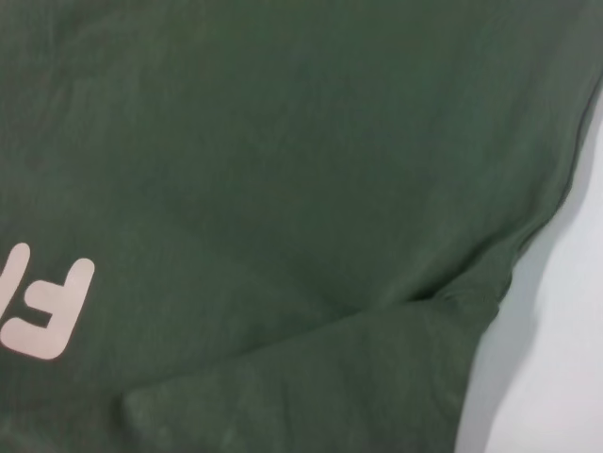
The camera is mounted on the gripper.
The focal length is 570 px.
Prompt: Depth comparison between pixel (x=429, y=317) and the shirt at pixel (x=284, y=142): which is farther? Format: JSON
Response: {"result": "shirt at pixel (x=284, y=142)"}

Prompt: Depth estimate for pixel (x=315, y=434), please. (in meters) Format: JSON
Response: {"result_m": 0.208}

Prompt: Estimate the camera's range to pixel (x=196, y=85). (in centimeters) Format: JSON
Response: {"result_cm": 29.3}

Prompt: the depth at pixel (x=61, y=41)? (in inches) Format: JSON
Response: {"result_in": 12.8}

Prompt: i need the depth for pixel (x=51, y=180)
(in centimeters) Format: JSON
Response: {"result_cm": 28.8}

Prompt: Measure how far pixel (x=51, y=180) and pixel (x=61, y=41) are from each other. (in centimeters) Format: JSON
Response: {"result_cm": 9.0}

